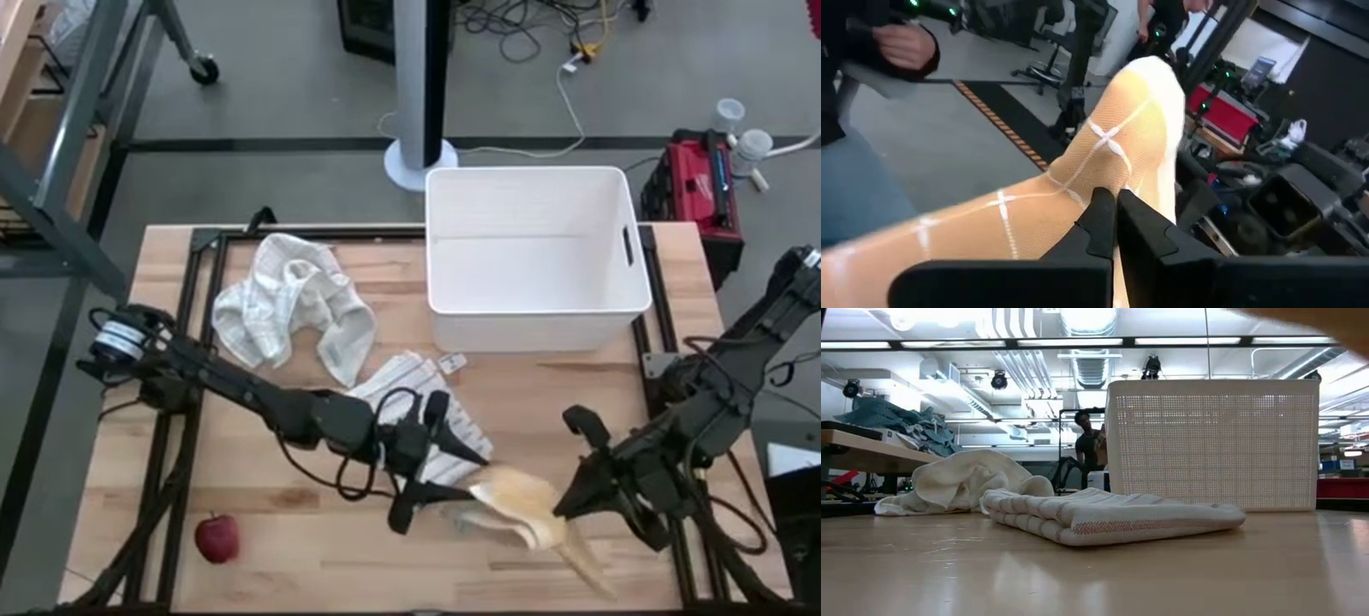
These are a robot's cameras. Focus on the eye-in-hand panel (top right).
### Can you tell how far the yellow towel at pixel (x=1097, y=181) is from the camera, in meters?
0.116 m

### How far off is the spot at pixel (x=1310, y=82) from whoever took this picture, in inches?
131.0 in

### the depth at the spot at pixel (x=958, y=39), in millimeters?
3131 mm

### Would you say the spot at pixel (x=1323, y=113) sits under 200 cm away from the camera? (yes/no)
no

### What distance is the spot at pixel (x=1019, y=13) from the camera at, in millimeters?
3539 mm

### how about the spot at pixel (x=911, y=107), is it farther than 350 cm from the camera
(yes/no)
no

